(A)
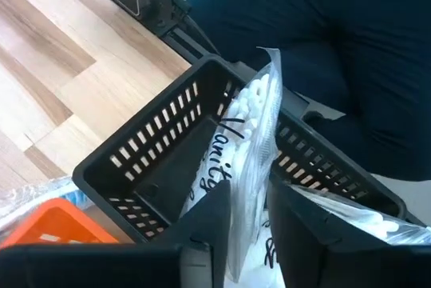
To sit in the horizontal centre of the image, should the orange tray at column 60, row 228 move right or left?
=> right
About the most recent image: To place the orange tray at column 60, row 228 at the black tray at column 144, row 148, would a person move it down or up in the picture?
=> up
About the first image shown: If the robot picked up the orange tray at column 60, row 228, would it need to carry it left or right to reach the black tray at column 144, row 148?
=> right
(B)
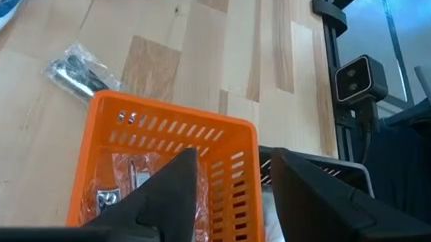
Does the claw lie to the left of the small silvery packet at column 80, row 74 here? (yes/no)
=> no
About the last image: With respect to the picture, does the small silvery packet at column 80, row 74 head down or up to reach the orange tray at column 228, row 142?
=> down
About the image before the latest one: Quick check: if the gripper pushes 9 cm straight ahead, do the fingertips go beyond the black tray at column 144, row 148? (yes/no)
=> yes
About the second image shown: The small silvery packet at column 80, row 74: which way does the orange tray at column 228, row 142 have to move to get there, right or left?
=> left
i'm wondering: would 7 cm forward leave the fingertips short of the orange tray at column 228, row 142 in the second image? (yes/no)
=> yes
